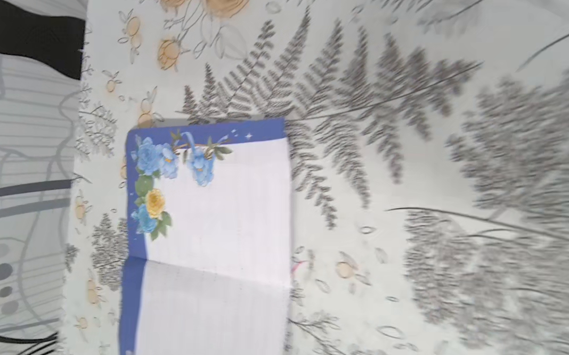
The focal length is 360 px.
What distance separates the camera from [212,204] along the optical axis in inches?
8.56

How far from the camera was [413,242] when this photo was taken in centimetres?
16.3

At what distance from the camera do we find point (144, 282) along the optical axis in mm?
246

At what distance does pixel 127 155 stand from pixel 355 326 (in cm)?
18.7

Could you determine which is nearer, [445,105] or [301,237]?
[445,105]

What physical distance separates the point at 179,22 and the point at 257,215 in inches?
5.13

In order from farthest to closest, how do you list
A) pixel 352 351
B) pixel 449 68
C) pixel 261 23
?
pixel 261 23
pixel 352 351
pixel 449 68

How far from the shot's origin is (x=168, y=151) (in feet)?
0.77

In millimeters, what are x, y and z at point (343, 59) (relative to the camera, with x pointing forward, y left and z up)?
(179, -29, 54)

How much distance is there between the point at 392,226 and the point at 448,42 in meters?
0.08

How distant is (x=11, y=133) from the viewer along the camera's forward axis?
28.8 cm

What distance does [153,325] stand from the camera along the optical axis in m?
0.24

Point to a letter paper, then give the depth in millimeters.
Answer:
(208, 269), 219 millimeters

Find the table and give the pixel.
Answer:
(480,21)

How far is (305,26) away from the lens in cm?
18.9

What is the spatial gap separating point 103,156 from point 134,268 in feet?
0.27

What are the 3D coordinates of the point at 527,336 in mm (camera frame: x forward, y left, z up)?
(143, -95, -58)

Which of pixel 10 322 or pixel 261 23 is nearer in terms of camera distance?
pixel 261 23

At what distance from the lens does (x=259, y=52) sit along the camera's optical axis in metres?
0.20
